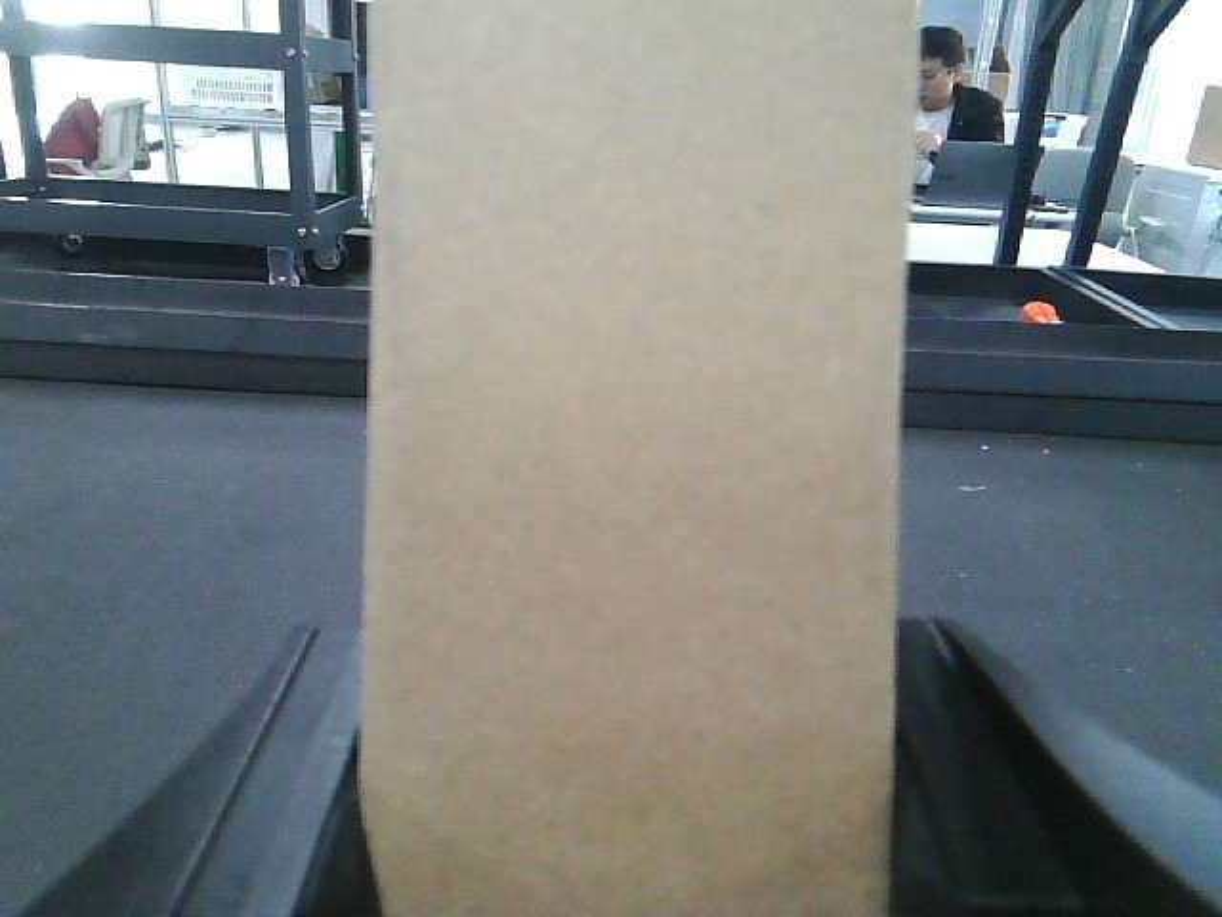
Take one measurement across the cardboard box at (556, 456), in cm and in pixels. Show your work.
Physical span ≈ 5.0 cm
Edges: (369, 454), (898, 461)
Apparent span = √((898 − 369)² + (461 − 454)²) = 529 px
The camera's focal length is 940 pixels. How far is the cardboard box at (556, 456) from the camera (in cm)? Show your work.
Distance from the camera = focal length × physical span ÷ apparent span = 940 × 5.0 ÷ 529 = 8.9 cm
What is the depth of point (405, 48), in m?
0.088
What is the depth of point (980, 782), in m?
0.083
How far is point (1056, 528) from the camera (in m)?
0.733
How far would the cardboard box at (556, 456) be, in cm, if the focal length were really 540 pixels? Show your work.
Distance from the camera = focal length × physical span ÷ apparent span = 540 × 5.0 ÷ 529 = 5.1 cm
